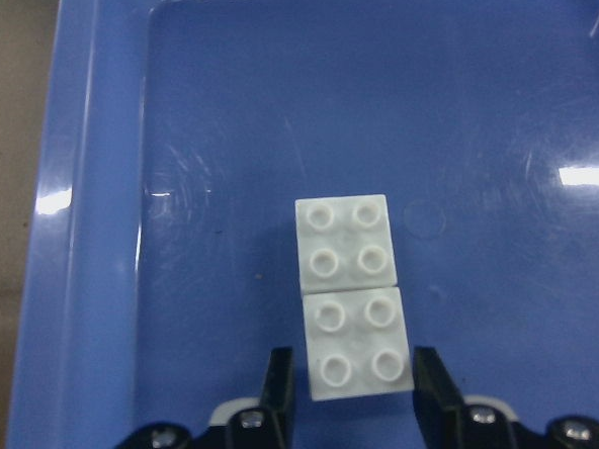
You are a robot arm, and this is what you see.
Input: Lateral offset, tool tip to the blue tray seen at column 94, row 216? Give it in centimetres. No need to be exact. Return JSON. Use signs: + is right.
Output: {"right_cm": -9}
